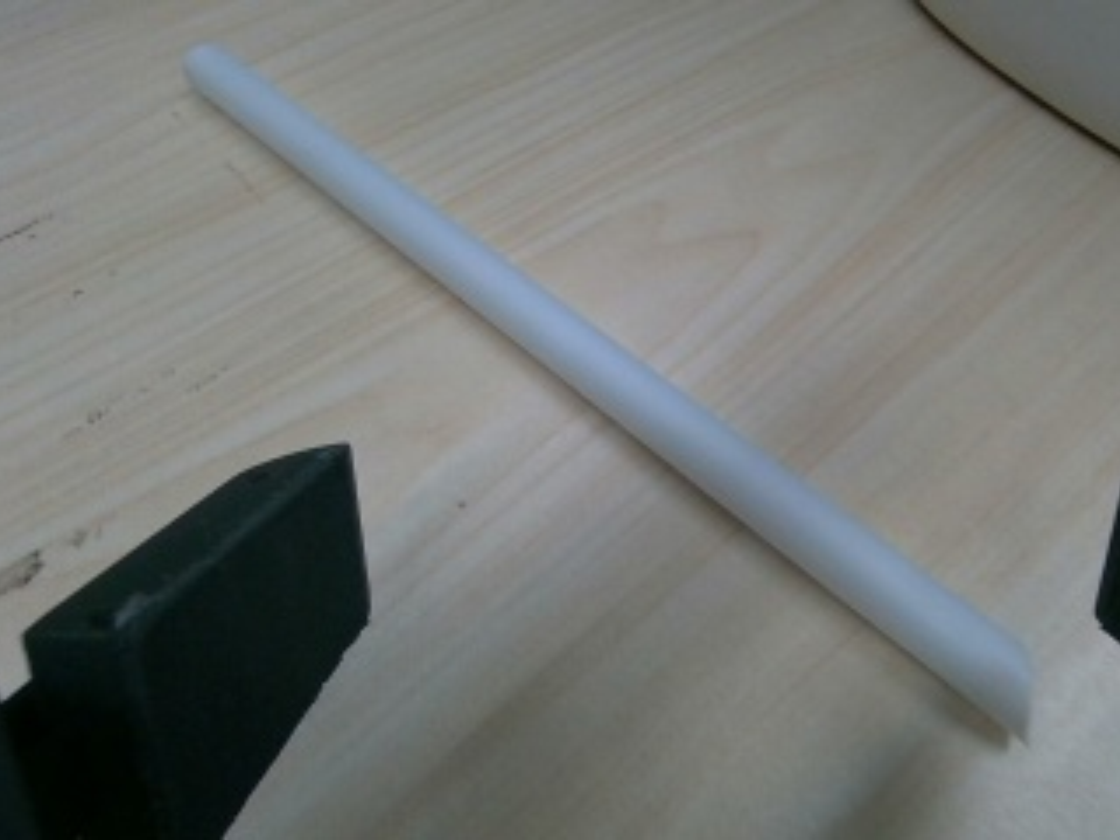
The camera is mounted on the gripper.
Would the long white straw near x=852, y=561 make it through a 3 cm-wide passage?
yes
